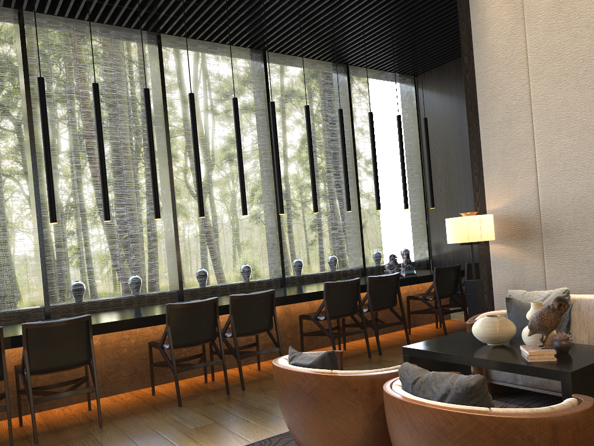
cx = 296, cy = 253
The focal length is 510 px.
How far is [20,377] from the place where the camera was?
4.23m

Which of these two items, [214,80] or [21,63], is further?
[214,80]

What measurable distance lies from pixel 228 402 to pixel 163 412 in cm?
51

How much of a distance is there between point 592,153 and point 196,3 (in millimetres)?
4345

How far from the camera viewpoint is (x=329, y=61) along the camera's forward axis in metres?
7.72

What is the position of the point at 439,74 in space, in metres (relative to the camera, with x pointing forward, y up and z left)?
(8.37, 2.92, -2.33)

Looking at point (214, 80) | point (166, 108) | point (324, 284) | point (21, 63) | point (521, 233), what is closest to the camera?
point (521, 233)

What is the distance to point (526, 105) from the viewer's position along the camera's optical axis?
13.2 feet

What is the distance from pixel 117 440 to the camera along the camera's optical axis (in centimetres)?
345

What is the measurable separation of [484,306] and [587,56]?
78.1 inches

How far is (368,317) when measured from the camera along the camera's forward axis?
20.9ft

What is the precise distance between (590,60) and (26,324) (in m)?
4.36

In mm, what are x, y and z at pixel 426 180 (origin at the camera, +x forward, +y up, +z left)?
(8773, 1238, -2215)

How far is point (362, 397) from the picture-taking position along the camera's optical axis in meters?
2.35

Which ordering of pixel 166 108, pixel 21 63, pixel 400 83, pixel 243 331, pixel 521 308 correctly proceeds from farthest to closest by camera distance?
1. pixel 400 83
2. pixel 166 108
3. pixel 21 63
4. pixel 243 331
5. pixel 521 308

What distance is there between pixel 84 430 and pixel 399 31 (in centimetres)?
599

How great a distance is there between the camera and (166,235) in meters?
6.49

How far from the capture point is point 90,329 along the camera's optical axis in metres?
3.82

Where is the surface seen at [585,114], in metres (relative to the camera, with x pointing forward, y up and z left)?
(3.67, 0.99, -2.06)

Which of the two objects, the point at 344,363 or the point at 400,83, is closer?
the point at 344,363

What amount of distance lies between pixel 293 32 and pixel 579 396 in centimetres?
598

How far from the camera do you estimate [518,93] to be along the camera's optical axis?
407 cm

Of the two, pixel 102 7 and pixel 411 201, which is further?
pixel 411 201
